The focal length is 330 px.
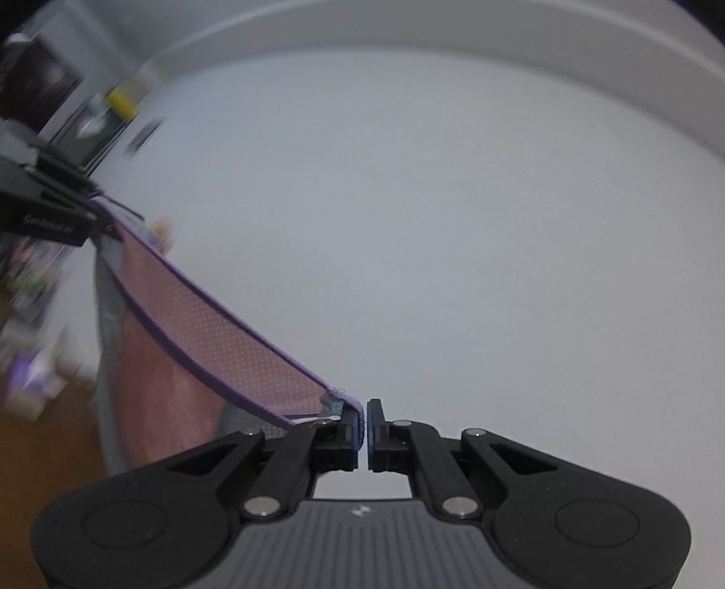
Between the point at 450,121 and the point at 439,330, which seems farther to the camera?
the point at 450,121

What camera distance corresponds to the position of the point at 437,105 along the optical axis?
0.956 m

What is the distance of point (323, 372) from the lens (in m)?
0.736

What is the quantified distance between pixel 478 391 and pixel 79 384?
1096mm

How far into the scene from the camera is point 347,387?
70.7 centimetres

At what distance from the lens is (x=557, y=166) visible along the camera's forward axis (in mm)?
744

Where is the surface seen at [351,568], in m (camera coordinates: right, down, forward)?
(-0.002, 0.037, 0.042)

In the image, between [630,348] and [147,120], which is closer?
[630,348]

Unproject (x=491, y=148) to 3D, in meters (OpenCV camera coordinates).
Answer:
(0.377, -0.509, 0.824)

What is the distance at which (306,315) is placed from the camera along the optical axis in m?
0.798

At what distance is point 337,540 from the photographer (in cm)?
4.9

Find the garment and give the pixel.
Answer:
[218,345]

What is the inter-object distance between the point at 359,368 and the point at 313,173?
64.6cm

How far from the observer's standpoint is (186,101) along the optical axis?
1730 millimetres

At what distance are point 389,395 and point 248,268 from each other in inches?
21.22

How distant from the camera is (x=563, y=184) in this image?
2.367 ft

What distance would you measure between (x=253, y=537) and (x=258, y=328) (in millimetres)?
820

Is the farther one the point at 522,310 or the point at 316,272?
the point at 316,272
